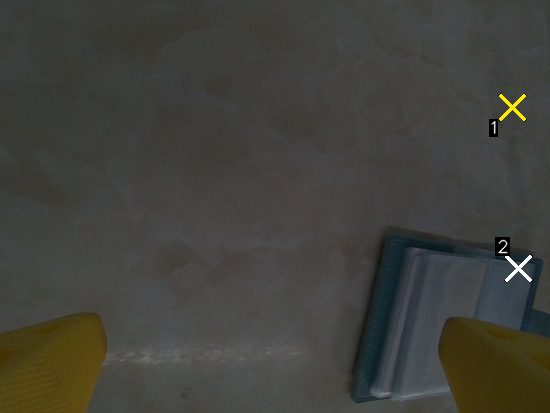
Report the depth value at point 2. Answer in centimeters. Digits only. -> 24.5
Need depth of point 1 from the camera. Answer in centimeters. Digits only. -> 23.1
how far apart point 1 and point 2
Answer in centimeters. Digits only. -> 11.6
